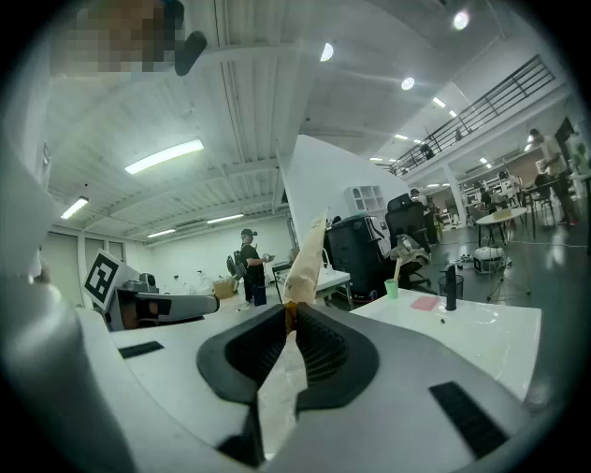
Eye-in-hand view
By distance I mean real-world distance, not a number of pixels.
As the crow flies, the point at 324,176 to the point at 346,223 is 1.96 meters.
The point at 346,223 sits 1.66 meters from the camera.
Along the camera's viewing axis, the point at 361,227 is 1.65 meters out.
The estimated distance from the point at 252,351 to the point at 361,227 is 1.79 meters.
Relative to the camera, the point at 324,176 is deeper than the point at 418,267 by 2.11 meters.
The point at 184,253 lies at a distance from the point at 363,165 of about 6.41 meters.
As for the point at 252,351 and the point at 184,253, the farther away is the point at 184,253.
